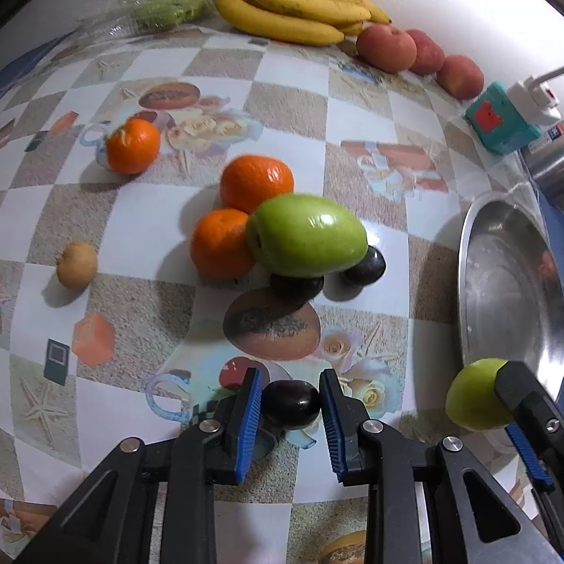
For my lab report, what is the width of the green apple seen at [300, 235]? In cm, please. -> 3.4 centimeters
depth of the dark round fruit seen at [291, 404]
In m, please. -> 0.107 meters
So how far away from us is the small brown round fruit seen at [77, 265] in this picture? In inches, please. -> 4.1 inches
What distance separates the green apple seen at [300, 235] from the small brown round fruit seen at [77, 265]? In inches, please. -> 4.5 inches
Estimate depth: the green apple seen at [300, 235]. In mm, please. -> 95 millimeters
